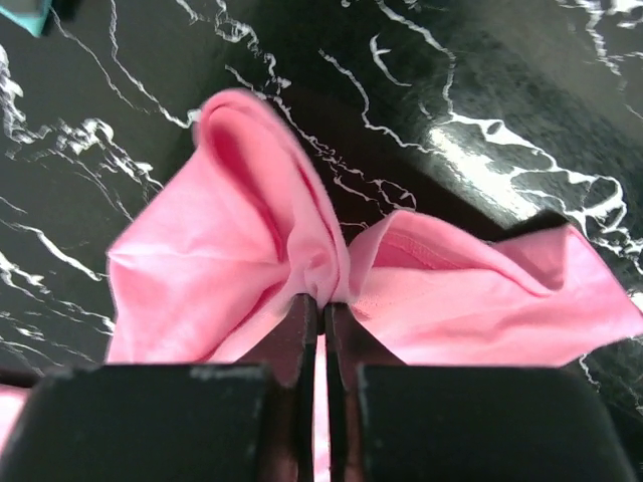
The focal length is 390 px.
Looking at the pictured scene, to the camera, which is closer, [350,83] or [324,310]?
[324,310]

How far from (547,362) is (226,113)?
0.687 feet

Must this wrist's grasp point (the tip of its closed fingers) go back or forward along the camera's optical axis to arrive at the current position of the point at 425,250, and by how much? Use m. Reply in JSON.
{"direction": "forward", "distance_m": 0.045}

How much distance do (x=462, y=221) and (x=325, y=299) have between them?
112mm

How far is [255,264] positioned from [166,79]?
4.28 inches

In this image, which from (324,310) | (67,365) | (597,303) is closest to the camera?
(324,310)

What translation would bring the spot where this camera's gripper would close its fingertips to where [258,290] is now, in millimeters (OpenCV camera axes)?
(-32, 3, 49)

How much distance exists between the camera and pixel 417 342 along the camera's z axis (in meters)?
0.209

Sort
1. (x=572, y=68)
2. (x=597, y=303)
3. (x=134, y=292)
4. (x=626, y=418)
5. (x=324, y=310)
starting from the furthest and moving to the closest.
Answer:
(x=626, y=418) > (x=134, y=292) > (x=597, y=303) > (x=572, y=68) > (x=324, y=310)

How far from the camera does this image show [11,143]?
238 millimetres

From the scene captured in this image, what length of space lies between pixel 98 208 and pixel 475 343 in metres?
0.238

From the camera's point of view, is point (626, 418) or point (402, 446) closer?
point (402, 446)

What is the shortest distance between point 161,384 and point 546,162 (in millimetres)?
205

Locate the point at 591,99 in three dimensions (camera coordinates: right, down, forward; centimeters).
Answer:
(12.0, -6.6, 17.6)

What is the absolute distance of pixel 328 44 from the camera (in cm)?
18.5

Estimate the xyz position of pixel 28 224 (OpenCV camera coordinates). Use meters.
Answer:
(-0.200, -0.014, 0.261)

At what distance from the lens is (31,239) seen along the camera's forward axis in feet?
0.874

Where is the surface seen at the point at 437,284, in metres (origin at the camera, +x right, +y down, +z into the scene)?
(0.055, 0.019, 0.192)

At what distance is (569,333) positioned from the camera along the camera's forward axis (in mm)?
202

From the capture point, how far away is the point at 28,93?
0.730 feet

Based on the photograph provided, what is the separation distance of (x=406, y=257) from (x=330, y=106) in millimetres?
85

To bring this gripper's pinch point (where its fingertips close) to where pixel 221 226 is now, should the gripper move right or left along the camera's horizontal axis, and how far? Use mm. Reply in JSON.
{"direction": "left", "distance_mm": 50}

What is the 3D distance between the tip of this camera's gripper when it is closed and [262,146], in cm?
7.5

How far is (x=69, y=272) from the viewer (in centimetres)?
27.3

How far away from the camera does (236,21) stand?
7.41 inches

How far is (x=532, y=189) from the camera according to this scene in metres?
0.197
